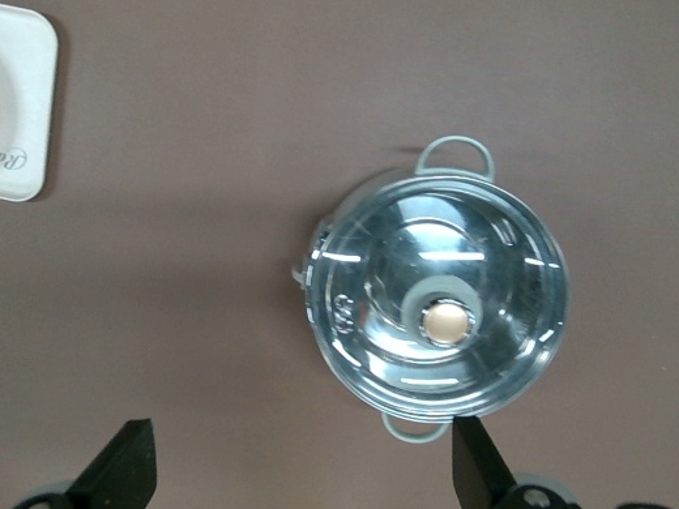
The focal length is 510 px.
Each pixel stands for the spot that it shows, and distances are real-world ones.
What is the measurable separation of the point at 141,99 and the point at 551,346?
52.3 cm

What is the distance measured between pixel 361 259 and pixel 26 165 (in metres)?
0.415

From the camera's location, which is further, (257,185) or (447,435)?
(447,435)

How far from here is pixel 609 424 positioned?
25.13 inches

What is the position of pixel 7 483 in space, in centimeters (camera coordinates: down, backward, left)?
(31.2, -68.8, 45.3)

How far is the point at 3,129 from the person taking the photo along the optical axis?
58.8 cm

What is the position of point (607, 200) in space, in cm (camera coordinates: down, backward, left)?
(-6.3, -58.4, -31.2)

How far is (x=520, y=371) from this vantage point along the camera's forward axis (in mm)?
509

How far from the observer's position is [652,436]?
2.097 feet

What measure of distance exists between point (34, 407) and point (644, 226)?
0.799m

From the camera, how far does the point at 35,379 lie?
65.6cm

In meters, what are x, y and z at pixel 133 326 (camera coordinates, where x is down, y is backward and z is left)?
(0.091, -0.637, 0.260)

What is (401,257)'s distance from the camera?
57.2cm

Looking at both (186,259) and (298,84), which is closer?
(298,84)

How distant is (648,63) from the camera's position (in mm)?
552

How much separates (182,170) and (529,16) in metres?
0.431

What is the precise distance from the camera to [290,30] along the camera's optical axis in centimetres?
56.0

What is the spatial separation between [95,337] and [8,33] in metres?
0.374

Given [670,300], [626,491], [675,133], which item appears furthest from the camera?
[626,491]

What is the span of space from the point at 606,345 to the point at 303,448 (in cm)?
40.1

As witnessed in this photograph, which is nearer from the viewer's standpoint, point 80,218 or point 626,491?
point 80,218

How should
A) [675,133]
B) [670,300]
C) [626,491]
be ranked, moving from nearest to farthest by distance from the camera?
[675,133] < [670,300] < [626,491]

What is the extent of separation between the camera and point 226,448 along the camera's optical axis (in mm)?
665
